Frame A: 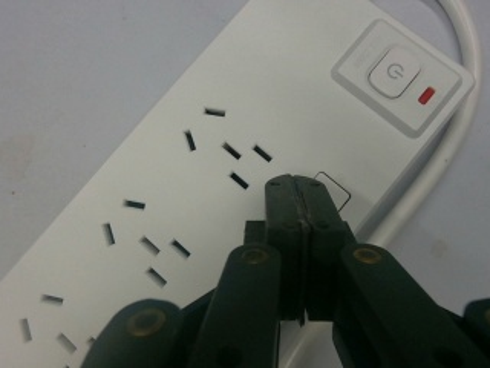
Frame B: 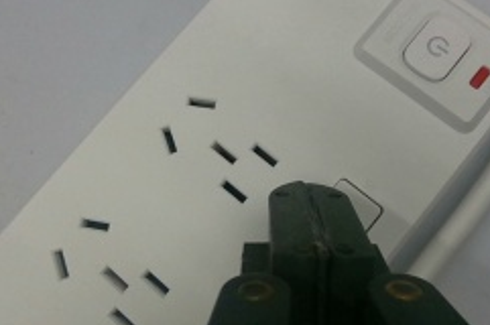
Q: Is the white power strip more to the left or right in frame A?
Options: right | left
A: right
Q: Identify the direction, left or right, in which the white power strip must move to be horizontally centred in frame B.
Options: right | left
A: left
